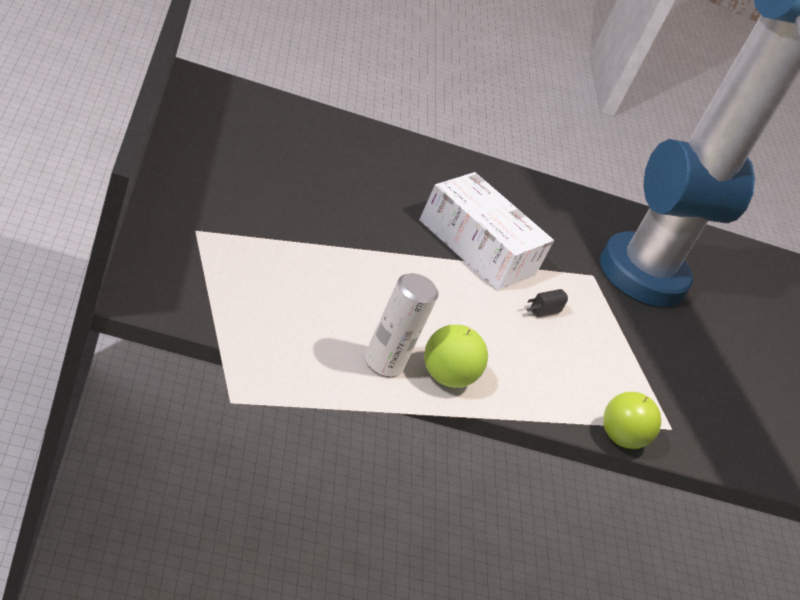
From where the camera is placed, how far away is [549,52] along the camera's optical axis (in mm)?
4165

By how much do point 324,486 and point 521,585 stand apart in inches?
16.00

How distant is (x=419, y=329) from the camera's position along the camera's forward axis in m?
1.606

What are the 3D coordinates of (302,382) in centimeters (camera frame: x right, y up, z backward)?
(-11.8, -10.0, -159.0)

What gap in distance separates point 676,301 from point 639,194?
1.732 m

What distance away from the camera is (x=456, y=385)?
165.1cm

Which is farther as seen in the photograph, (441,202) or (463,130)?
(463,130)

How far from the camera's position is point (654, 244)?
194.9cm

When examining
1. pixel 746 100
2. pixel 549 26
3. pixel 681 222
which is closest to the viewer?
pixel 746 100

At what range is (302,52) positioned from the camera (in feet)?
11.900

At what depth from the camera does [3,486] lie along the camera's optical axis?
219.3 cm

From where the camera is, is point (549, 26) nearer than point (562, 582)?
No

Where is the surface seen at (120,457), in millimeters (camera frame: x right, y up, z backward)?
(-494, -278, -2325)

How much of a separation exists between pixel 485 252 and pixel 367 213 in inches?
7.18

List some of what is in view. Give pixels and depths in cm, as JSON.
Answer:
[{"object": "plug", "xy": [548, 302], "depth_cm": 183.7}]

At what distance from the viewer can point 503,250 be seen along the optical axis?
1.843 metres

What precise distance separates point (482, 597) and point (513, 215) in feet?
2.642

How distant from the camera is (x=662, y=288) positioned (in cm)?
195.9
